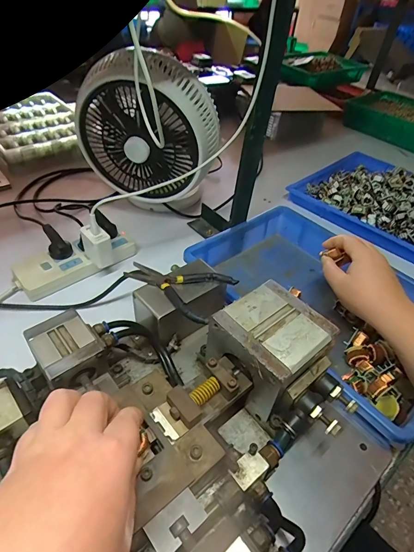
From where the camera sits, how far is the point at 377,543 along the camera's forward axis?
44.2cm

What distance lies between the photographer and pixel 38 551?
0.150 m

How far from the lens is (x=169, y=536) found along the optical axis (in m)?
0.234

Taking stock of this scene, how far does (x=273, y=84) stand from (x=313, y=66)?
1.067 m

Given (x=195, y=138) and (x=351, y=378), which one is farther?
(x=195, y=138)

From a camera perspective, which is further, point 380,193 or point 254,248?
point 380,193

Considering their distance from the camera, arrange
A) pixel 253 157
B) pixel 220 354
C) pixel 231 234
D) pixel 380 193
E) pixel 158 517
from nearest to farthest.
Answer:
pixel 158 517, pixel 220 354, pixel 253 157, pixel 231 234, pixel 380 193

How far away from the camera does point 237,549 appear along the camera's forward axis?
0.702 ft

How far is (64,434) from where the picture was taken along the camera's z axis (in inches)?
8.12

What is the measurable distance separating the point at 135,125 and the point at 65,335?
0.374 m

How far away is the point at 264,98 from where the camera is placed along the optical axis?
450mm

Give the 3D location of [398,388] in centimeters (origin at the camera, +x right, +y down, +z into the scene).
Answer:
(24.1, 14.2, 42.6)

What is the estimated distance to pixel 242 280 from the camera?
0.570 meters

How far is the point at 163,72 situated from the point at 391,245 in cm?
50.2

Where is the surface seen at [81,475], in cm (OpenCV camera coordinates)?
(-6.6, 10.5, 17.8)

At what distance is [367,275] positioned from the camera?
0.404 m

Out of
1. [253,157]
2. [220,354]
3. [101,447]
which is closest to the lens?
[101,447]

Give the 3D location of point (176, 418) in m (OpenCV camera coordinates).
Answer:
(-0.027, 0.124, 0.296)

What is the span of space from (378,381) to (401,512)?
2.738 ft

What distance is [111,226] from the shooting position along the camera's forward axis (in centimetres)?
58.6

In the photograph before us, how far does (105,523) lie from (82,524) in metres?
0.013

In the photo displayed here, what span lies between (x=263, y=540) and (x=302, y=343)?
15.3 cm

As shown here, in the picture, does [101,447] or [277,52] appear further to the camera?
[277,52]
